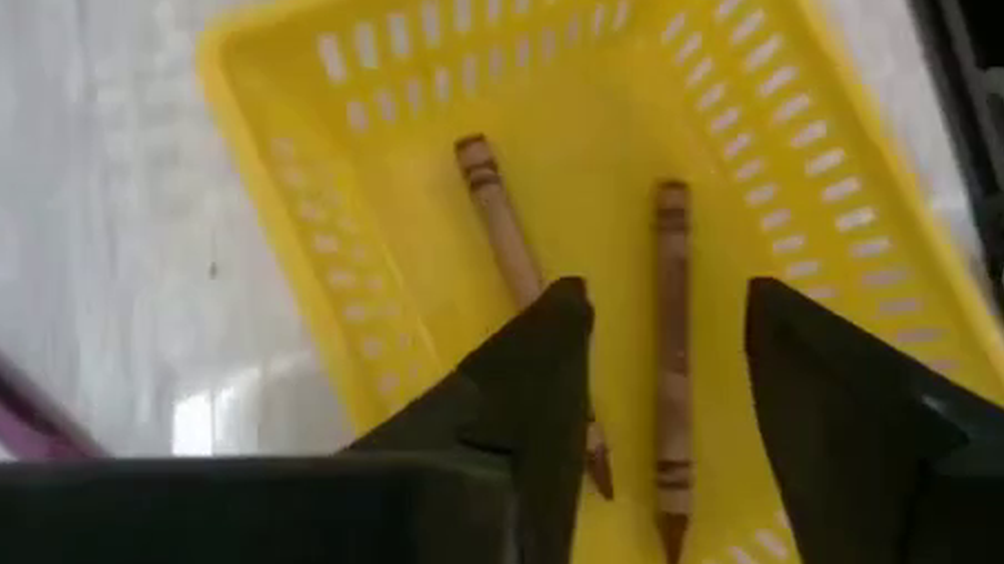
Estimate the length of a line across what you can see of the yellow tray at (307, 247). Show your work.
Real size ≈ 11.5 cm
Opposite edges: (340, 394), (869, 97)
Size in pixels = √((869 - 340)² + (394 - 97)²) = 607 px
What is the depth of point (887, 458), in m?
0.064
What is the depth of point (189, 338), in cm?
16.1
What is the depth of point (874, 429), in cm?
6.6
